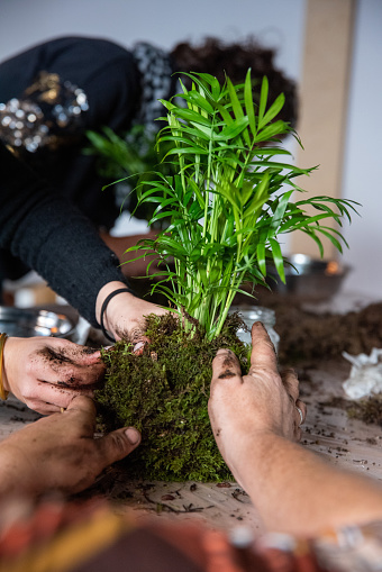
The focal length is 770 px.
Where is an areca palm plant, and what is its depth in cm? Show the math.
Position in the image: (227, 198)
Endpoints: (216, 335), (249, 70)
Span in pixels = sqrt((249 - 216)**2 + (335 - 70)**2) = 267 px
Physical span ~ 25.1 cm
Distance from the camera = focal length * physical span / span in pixels = 770 * 25.1 / 267 = 72.4 cm
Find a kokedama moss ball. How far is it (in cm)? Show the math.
Position in the image: (167, 400)
Endpoints: (166, 480), (170, 314)
Span in pixels = sqrt((170 - 166)**2 + (480 - 314)**2) = 166 px
Physical span ~ 15.9 cm
Distance from the camera = focal length * physical span / span in pixels = 770 * 15.9 / 166 = 73.8 cm
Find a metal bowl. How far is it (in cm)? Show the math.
Position in the image: (309, 278)
Endpoints: (267, 281), (346, 274)
Span in pixels = sqrt((346 - 267)**2 + (281 - 274)**2) = 79 px
Physical span ~ 15.3 cm
Distance from the camera = focal length * physical span / span in pixels = 770 * 15.3 / 79 = 149.1 cm
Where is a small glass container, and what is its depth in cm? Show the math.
Position in the image: (254, 317)
Endpoints: (233, 306), (279, 337)
Span in pixels = sqrt((279 - 233)**2 + (337 - 306)**2) = 55 px
Physical span ~ 6.6 cm
Distance from the camera = focal length * physical span / span in pixels = 770 * 6.6 / 55 = 92.4 cm
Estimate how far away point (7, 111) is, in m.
1.237
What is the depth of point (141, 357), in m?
0.739
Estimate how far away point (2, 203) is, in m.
0.989
